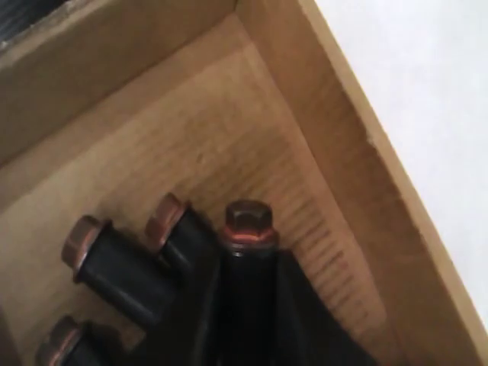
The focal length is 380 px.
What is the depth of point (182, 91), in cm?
19.9
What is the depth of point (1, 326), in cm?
16.9
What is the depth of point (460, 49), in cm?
22.3
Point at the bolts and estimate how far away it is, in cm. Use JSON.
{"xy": [248, 219], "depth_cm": 10.3}
